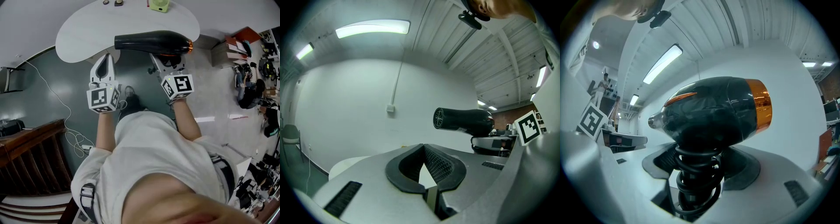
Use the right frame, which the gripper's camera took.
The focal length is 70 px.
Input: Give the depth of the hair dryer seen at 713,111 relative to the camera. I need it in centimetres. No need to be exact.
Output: 7 centimetres
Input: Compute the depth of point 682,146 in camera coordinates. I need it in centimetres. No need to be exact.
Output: 9 centimetres
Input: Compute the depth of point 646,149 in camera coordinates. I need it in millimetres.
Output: 63 millimetres
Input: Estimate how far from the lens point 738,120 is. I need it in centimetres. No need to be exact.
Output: 7 centimetres
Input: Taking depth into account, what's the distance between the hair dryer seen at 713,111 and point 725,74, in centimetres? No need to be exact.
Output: 109 centimetres
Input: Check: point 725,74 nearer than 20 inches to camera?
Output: no
